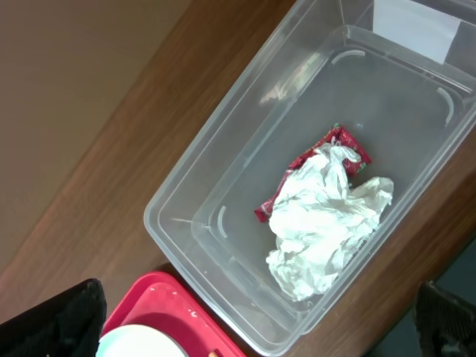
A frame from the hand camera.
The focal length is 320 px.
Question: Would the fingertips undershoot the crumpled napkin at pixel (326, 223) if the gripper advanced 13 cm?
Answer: Yes.

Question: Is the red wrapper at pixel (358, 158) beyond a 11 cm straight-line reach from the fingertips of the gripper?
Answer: Yes.

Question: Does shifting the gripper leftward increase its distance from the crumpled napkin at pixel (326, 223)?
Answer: Yes.

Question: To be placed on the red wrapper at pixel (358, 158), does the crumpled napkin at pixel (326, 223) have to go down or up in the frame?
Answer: up

